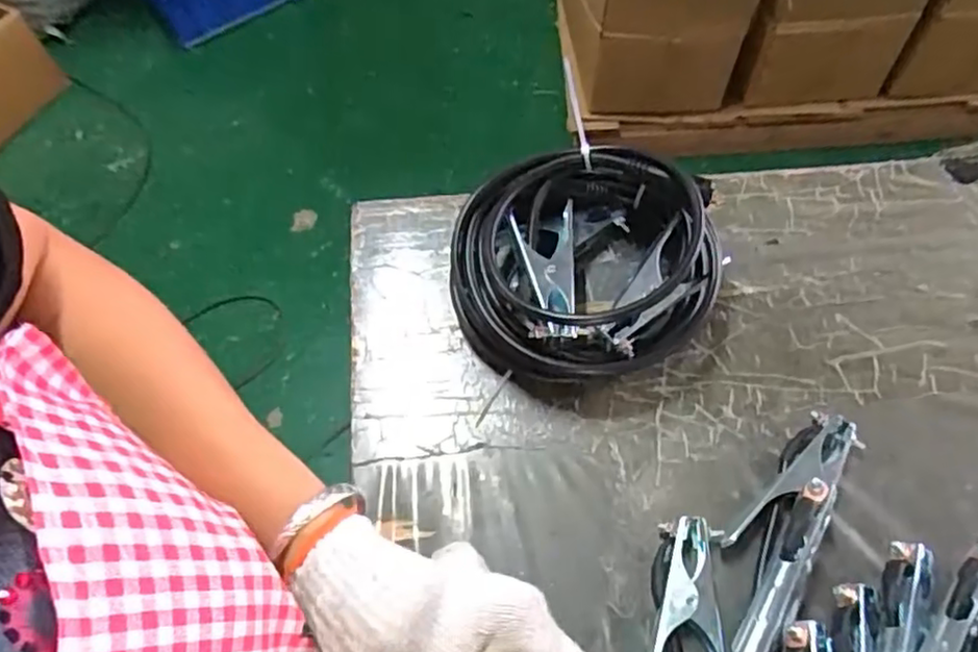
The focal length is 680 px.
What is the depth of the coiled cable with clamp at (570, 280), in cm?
53.0
